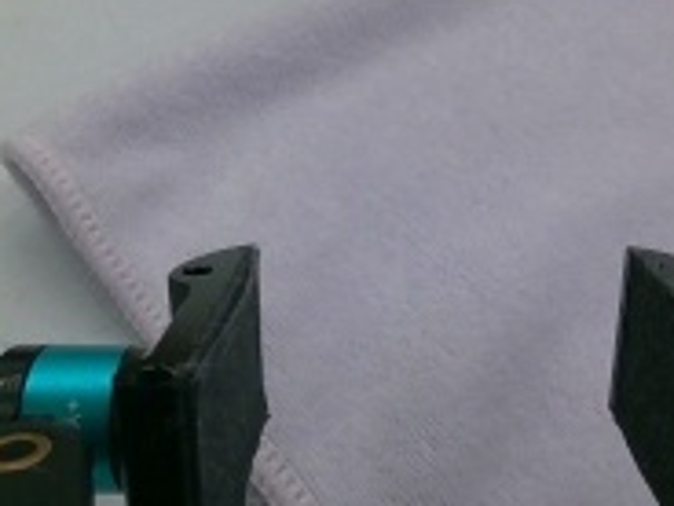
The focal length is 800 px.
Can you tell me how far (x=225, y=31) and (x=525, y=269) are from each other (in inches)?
4.11

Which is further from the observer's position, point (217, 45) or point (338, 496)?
point (217, 45)

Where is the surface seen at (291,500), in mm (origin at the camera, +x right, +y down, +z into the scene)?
(-8, 44, 141)

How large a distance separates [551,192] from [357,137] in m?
0.049

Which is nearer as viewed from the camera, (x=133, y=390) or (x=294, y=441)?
(x=133, y=390)

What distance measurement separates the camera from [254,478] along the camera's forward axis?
0.143m

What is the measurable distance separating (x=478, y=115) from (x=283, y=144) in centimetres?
5.0

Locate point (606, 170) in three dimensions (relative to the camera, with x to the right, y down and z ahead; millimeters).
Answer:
(65, -20, 191)

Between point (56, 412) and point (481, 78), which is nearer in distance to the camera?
point (56, 412)

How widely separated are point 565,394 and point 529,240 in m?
0.038

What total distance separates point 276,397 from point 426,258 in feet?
0.151

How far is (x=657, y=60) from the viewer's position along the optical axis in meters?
0.215

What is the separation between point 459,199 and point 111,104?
0.087 meters

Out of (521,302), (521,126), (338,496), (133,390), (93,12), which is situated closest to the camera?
(133,390)

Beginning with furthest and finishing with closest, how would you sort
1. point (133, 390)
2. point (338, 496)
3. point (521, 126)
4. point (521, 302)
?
point (521, 126) > point (521, 302) > point (338, 496) > point (133, 390)

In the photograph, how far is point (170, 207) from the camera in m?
0.181

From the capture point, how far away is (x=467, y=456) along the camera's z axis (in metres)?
0.147

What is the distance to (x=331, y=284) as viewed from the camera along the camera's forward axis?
0.557 ft

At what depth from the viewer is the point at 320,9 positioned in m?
0.224

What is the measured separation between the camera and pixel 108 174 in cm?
18.6

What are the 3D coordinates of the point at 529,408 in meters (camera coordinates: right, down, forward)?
(0.038, 0.030, 0.153)

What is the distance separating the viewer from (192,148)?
0.631 feet

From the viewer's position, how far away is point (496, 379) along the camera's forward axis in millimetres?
157
